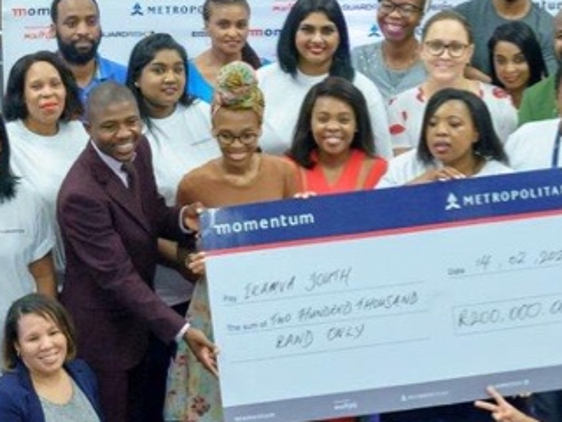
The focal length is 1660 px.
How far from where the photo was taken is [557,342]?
4.66 m

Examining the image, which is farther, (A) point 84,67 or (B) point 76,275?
(A) point 84,67

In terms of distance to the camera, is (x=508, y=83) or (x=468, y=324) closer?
(x=468, y=324)

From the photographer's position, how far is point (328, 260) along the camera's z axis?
15.1ft

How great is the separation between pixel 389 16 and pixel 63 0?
3.72 ft

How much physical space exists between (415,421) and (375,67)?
147 cm

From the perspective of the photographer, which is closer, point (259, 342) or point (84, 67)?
point (259, 342)

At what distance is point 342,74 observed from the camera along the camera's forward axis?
5347 mm

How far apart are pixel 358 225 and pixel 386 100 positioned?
1.15m

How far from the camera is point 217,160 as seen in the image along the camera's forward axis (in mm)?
4880

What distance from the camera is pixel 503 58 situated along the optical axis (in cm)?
545

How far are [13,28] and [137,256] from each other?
106 inches

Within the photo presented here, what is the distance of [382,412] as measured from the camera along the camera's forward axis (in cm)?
470

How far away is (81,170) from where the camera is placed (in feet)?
15.4

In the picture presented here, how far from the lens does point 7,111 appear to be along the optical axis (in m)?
5.10

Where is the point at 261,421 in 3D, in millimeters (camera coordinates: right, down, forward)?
(-53, 585, 4637)

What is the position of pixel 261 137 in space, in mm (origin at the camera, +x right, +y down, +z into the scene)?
(-61, -234, 5272)

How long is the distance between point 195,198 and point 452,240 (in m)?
0.78

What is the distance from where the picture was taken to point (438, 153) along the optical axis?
4699mm

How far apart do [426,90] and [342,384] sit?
3.84ft

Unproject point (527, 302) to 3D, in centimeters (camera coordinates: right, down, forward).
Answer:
(69, 26, 464)
